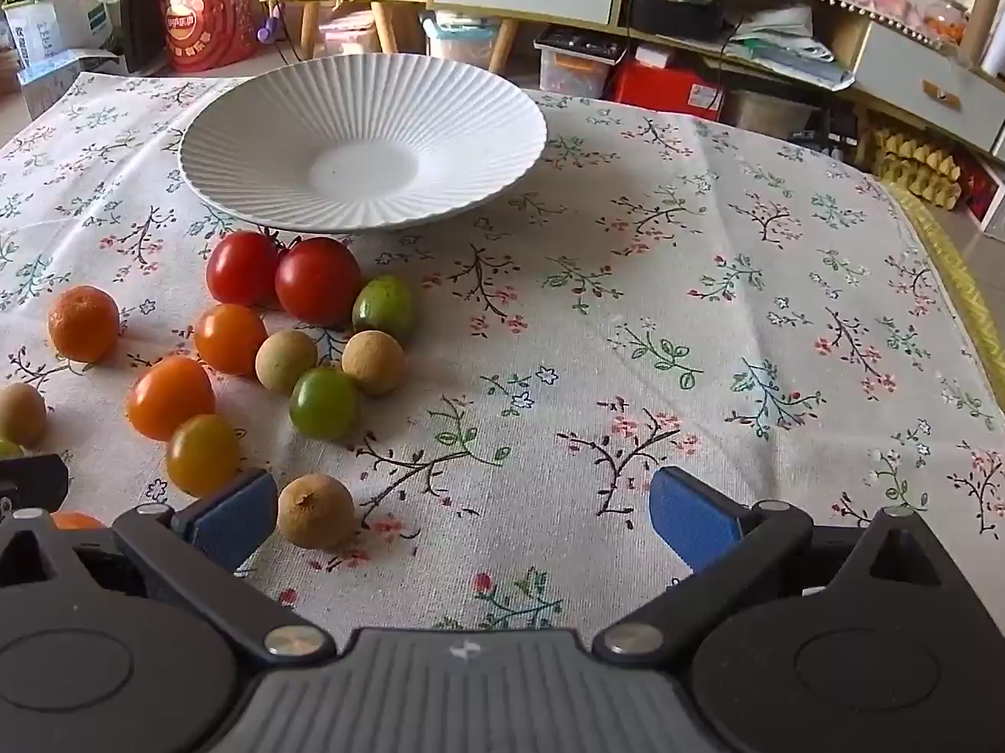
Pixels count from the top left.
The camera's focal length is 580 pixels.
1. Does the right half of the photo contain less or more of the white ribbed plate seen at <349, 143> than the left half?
less
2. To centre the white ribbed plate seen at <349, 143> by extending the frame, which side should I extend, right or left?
left
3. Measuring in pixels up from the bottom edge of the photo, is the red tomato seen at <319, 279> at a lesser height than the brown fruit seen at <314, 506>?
no
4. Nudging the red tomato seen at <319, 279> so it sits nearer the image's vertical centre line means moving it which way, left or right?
right
